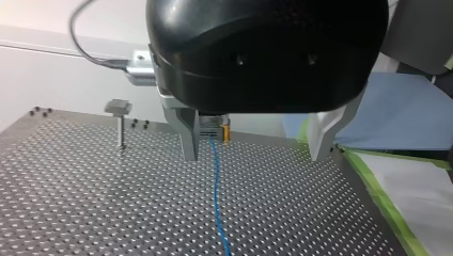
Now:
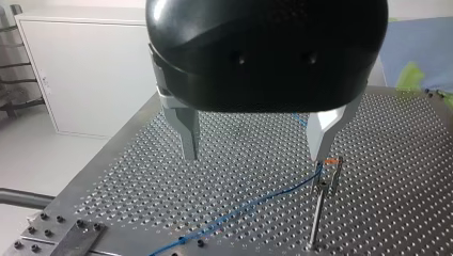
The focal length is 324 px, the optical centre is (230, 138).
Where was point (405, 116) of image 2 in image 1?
[310, 173]
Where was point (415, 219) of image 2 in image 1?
out of view
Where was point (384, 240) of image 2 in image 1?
out of view
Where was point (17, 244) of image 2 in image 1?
out of view
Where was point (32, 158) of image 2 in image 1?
out of view
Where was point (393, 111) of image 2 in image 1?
[297, 167]
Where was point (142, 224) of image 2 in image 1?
out of view
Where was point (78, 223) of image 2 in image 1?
out of view
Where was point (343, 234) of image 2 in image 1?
out of view
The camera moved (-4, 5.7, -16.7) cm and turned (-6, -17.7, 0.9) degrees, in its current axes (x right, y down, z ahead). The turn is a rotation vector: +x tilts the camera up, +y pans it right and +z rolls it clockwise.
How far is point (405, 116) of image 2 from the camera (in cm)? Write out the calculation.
Same point in image 1: (310, 173)
Lens distortion: small
Corrected for the turn = (310, 173) rotated by (6, 17.7, -0.9) degrees = (429, 139)
Shift in x = 429 − 405 = 24 px
Pixels from centre = 429 − 230 = 199 px
Depth = (focal length × move right − pixels from centre × move ahead) ÷ shift = (324 × (-4) − 199 × (-16.7)) ÷ 24 = (-1296 − (-3323.3)) ÷ 24 = 2027.3 ÷ 24 = 84.5 cm
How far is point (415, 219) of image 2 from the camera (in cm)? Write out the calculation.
Same point in image 1: out of view, so can't triangulate
Depth ≈ 54.0 cm
